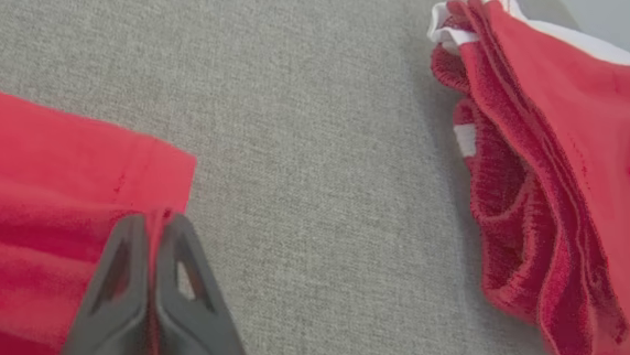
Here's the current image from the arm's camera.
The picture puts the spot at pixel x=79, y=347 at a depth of 7 centimetres.
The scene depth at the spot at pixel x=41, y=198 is 12 centimetres.
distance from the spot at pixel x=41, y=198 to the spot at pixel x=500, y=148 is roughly 17 centimetres
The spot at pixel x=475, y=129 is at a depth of 24 centimetres.
